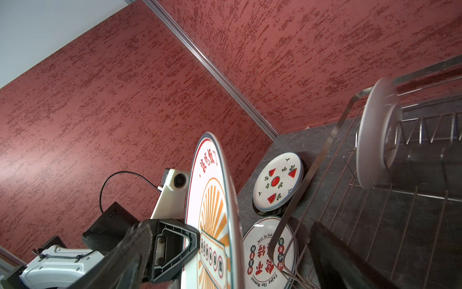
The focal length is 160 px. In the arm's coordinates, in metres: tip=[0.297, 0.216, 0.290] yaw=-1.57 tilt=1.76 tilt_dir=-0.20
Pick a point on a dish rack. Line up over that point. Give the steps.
Dish rack: pixel (398, 223)
Spot straight below the gripper: below the image
Error right in the image: about 0.118 m
Error up in the image: about 0.152 m
Image right, in the arm's axes = (cos(yaw), sin(yaw)) = (cos(-1.57), sin(-1.57)) = (0.001, -1.000)
Image up, in the arm's axes = (-sin(yaw), cos(yaw)) = (1.000, 0.001)
Move = error right * image right + error up * image up = 0.118 * (0.001, -1.000) + 0.152 * (1.000, 0.001) = (0.152, -0.118) m
Target = tip + move = (0.297, 0.216) + (0.152, -0.118) = (0.449, 0.098) m
Length of the move = sqrt(0.152^2 + (-0.118)^2) = 0.192 m
Lined up before moving (within 0.02 m)? 0.192 >= 0.02, so no
